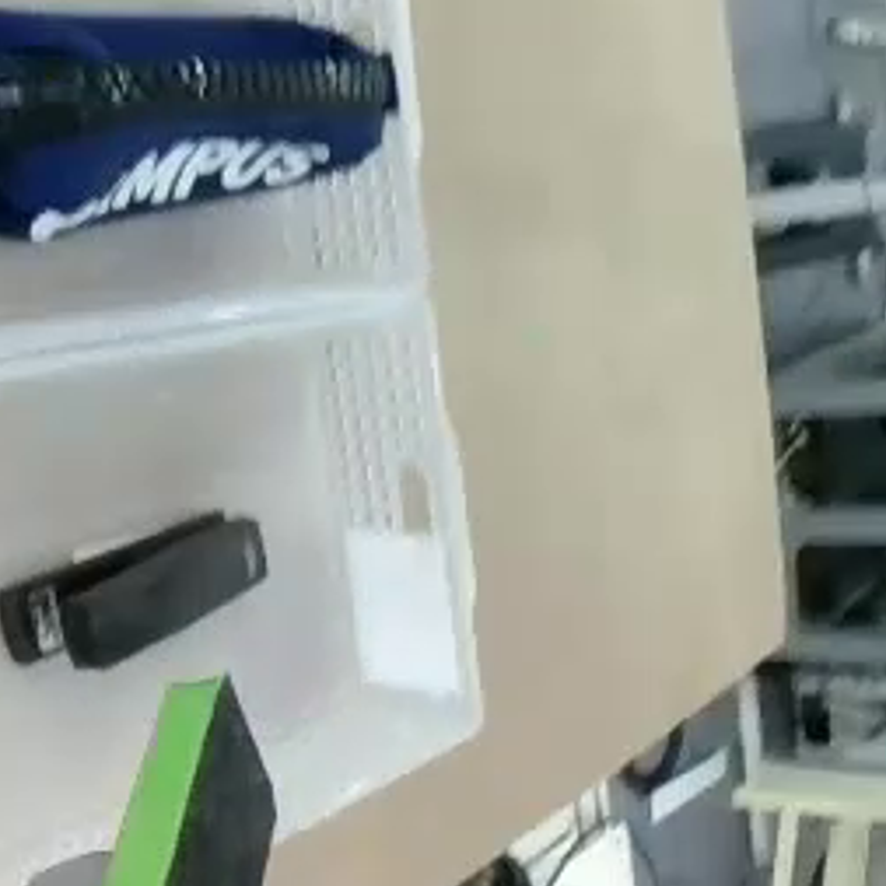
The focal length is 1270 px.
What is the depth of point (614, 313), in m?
0.846
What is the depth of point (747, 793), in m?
2.687
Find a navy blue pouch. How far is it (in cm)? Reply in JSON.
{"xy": [47, 127], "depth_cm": 41.0}
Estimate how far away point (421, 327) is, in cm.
58.5
